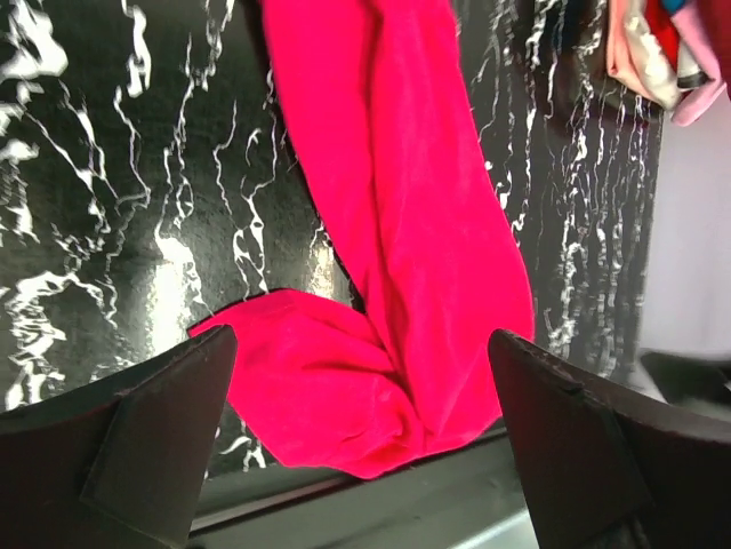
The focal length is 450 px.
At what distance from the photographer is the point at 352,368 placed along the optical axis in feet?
1.27

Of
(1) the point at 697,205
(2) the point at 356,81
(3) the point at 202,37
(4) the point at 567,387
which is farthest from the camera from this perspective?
(1) the point at 697,205

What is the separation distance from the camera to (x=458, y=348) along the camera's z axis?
42.6 centimetres

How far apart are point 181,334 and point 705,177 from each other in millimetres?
851

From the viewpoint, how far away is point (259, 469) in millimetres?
368

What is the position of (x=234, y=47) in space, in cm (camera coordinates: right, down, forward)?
(-9.5, -16.6, 31.8)

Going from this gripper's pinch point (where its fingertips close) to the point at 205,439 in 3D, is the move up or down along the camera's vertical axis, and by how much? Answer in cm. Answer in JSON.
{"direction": "down", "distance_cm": 2.5}

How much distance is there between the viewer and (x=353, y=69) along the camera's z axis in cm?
37.0

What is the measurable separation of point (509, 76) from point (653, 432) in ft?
1.70

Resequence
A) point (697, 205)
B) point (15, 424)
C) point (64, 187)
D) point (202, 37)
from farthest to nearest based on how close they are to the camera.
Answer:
1. point (697, 205)
2. point (202, 37)
3. point (64, 187)
4. point (15, 424)

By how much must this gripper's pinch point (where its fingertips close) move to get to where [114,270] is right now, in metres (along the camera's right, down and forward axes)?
(-0.162, -0.025, 0.138)

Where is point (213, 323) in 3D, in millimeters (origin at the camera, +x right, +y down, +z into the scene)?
(-113, 33, 327)

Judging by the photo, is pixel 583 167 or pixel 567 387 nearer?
pixel 567 387

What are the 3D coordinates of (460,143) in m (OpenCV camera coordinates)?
(0.094, -0.136, 0.448)

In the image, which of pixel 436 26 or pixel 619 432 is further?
pixel 436 26

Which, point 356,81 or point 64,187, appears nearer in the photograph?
point 64,187

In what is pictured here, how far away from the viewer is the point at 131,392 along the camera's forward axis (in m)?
0.08

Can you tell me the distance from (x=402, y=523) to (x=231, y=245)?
34.6 cm

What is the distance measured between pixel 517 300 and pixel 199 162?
14.16 inches

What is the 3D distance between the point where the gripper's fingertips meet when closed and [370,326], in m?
0.25

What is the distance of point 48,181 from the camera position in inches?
10.30

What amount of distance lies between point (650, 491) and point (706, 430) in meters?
0.01

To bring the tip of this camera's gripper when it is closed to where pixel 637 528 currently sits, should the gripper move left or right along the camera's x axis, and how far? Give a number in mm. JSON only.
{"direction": "right", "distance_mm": 46}

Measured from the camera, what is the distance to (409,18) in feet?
1.23

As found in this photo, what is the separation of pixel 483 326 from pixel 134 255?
325mm

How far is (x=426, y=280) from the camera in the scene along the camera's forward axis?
0.42m

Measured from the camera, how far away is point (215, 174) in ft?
1.05
